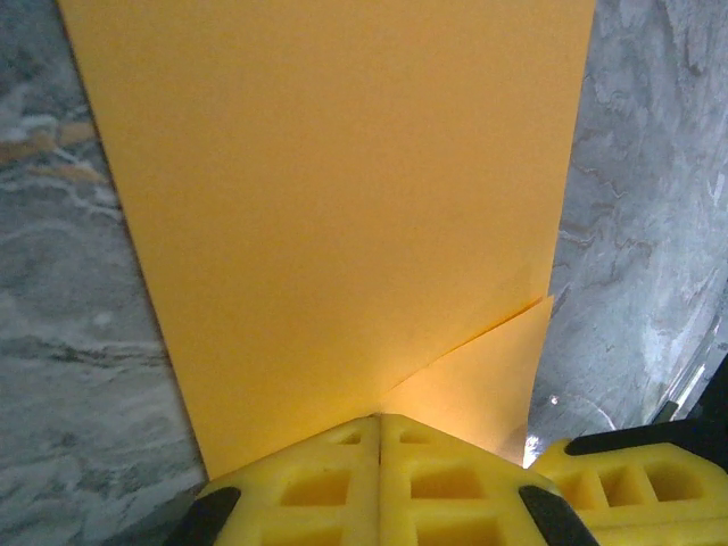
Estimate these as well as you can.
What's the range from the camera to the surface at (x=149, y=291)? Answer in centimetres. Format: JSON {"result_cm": 5.2}
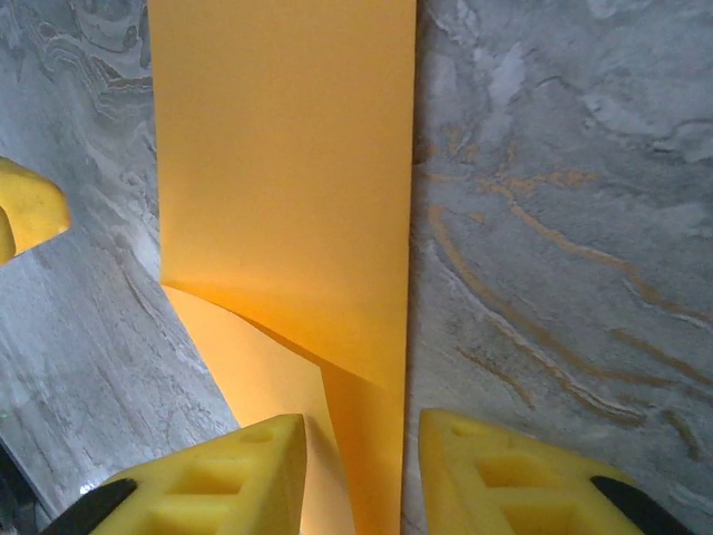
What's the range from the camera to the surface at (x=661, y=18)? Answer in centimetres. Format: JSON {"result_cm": 6.3}
